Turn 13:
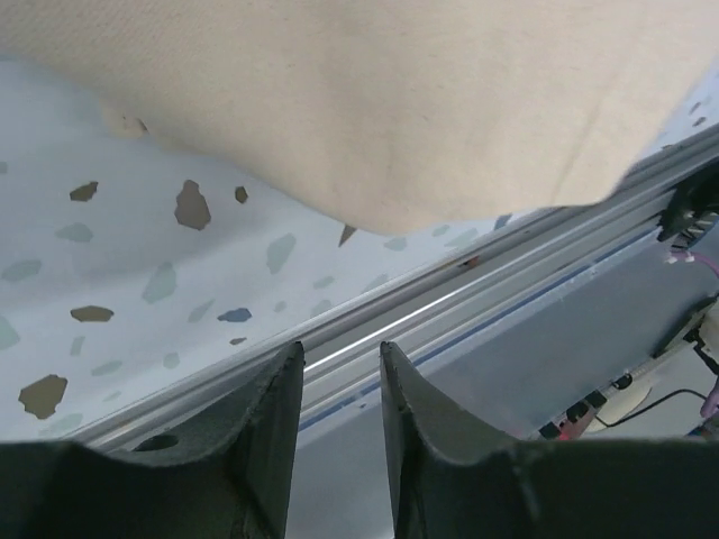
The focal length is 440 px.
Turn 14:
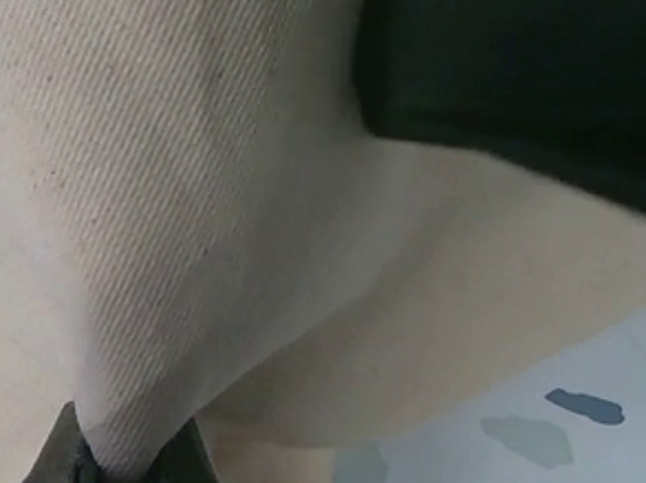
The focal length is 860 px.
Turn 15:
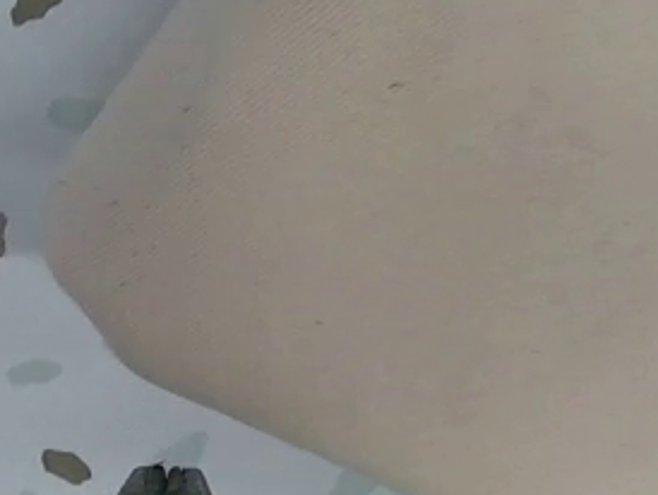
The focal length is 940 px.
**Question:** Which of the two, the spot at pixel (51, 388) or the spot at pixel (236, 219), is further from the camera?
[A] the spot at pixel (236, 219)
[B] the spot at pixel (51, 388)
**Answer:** B

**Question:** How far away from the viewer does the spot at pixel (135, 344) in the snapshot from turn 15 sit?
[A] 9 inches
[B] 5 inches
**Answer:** B

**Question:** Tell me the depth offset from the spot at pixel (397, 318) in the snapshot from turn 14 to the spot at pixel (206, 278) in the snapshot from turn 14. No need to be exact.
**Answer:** -2 inches

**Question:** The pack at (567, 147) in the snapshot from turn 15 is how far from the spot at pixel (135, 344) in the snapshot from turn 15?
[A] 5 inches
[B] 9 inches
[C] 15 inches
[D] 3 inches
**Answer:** D

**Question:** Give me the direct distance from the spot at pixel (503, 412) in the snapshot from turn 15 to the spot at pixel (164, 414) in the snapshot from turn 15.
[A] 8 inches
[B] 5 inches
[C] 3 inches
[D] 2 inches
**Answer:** C

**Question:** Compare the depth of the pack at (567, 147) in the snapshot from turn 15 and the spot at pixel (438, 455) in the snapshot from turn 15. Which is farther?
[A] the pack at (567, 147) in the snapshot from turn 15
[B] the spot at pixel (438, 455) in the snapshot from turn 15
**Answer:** B

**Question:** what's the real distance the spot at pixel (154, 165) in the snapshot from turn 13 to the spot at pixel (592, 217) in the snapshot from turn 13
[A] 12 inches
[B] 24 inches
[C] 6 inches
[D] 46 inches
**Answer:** A

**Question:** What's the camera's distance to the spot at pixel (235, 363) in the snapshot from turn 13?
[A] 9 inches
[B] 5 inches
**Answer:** A

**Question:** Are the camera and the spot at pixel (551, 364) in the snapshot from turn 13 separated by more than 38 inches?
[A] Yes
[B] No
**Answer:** B

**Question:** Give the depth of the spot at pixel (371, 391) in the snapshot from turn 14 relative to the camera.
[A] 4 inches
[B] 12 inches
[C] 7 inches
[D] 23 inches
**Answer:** C

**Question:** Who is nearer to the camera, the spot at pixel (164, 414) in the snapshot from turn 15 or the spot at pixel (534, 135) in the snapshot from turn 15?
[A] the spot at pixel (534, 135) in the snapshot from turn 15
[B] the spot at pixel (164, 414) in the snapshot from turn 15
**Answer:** A

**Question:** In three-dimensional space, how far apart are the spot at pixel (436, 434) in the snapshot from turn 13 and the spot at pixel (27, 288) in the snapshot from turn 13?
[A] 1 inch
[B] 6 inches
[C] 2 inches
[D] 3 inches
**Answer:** B

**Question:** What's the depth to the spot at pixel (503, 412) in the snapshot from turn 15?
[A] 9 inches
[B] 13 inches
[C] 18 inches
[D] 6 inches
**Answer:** D

